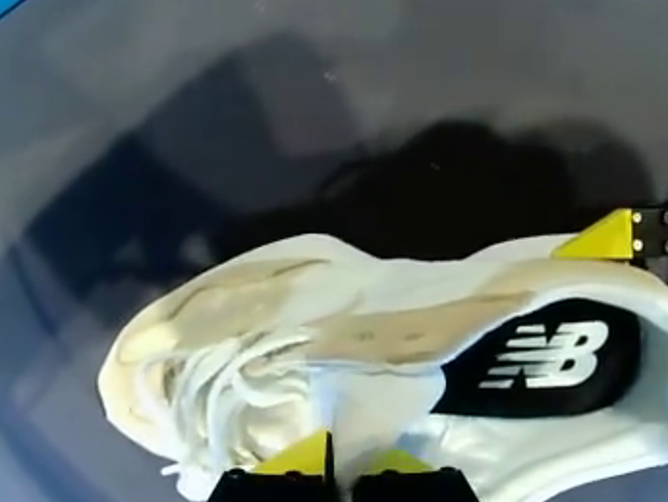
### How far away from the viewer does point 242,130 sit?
The depth is 0.207 metres.

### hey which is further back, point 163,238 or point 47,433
Point 47,433 lies farther out.

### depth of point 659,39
Its depth is about 0.156 metres.

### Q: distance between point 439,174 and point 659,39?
0.166 metres

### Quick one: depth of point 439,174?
Point 439,174 sits about 0.193 metres away.

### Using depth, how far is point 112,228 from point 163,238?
I get 0.040 metres.

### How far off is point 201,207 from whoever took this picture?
Roughly 0.217 metres.

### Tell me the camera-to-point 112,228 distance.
It's 0.230 metres away.

